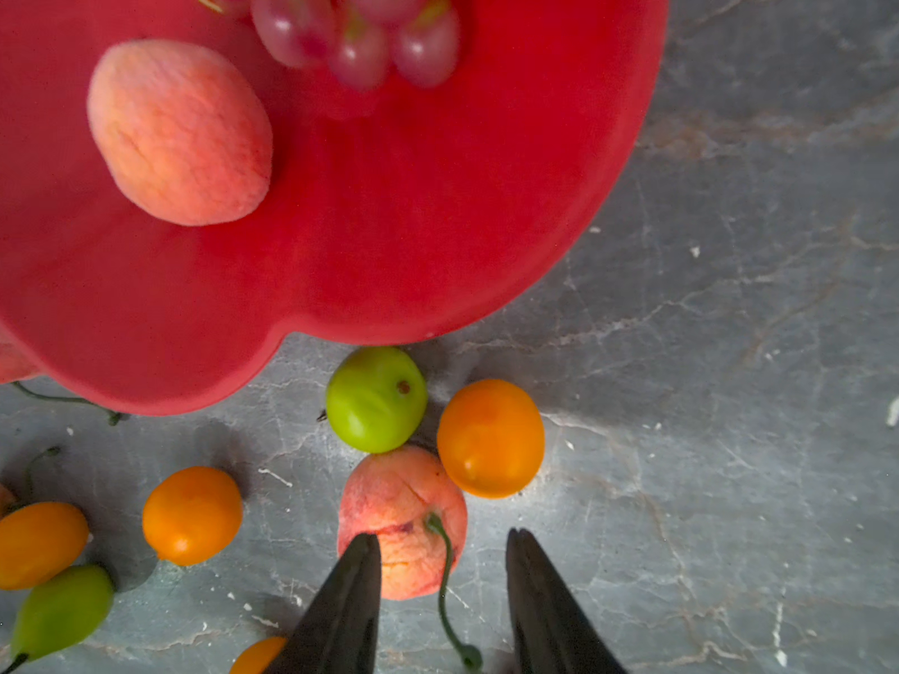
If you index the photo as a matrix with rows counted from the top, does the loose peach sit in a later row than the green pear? yes
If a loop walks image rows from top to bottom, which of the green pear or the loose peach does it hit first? the green pear
